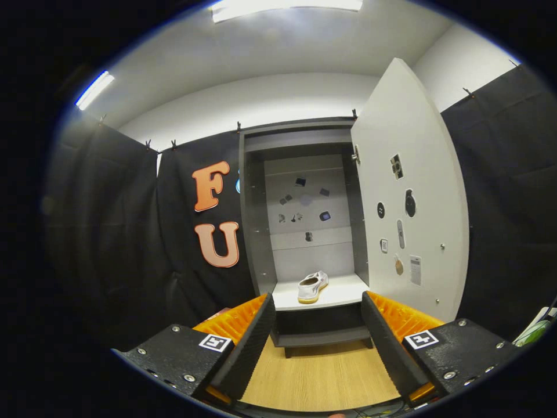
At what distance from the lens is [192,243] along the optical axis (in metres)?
1.073

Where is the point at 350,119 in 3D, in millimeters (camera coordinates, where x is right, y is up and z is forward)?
(414, 655, 1008)

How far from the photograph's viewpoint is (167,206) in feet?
3.616

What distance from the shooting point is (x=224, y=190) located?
105.2 centimetres

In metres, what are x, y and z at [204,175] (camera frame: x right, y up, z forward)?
(-0.461, 0.236, 1.093)

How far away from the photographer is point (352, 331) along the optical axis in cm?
50.1

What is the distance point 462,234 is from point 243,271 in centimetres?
100.9

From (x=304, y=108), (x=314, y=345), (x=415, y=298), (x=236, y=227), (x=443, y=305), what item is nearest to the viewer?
(x=443, y=305)

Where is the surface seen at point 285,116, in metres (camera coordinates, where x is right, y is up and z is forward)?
(0.013, 0.714, 1.157)

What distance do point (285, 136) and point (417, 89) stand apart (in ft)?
1.407

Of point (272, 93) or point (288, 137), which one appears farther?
point (272, 93)

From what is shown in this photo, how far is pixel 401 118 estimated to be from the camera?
22.3 centimetres

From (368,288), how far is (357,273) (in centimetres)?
15.9

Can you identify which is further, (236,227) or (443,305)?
(236,227)

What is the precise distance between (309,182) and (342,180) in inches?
5.64

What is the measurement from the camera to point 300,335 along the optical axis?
1.780 ft

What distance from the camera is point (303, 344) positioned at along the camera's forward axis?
477 mm

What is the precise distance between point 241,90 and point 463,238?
168.4 centimetres

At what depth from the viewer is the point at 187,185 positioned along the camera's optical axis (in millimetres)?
1113

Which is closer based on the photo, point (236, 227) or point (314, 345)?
point (314, 345)

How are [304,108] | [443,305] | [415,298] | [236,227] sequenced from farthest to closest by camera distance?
[304,108] → [236,227] → [415,298] → [443,305]

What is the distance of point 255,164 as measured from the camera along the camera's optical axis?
65.7cm

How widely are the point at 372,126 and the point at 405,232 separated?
0.277 meters
